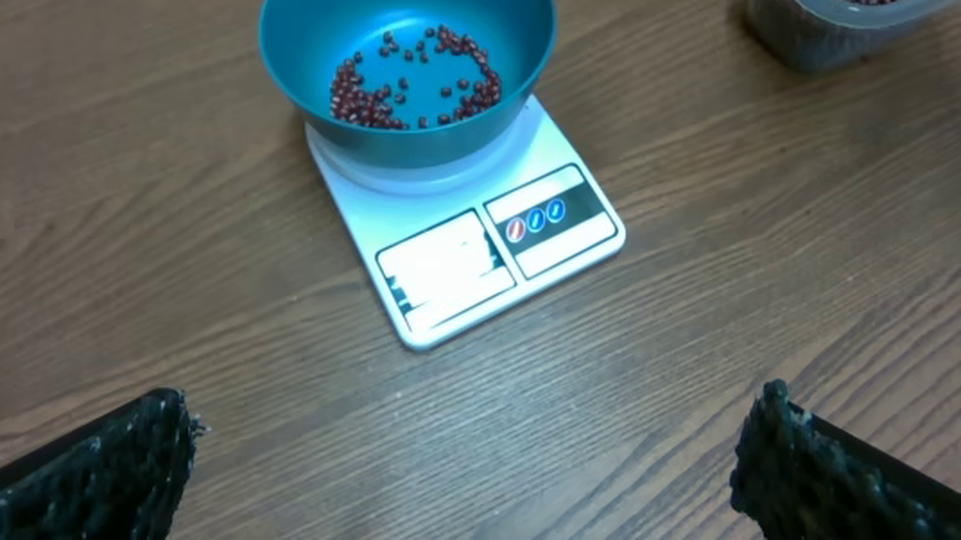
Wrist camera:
[request] How far must you still advance to be level with the white scale at (x=476, y=228)?
[reply] 24.6cm
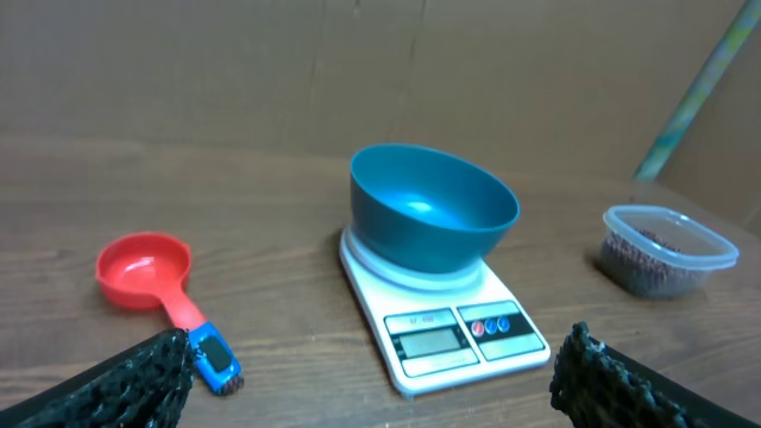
[request] How far must you still advance to be level with the white scale at (x=458, y=337)?
[reply] 17.5cm
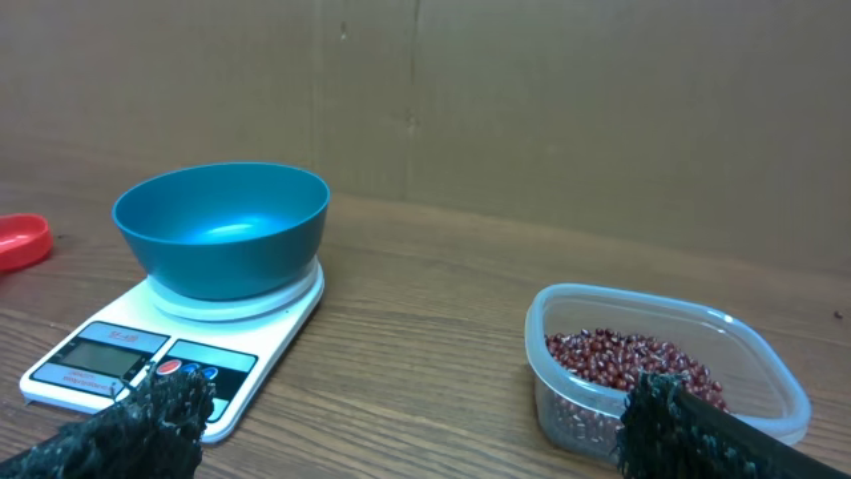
[request] How far must you still advance to be level with the blue bowl at (x=220, y=221)?
[reply] 32.3cm
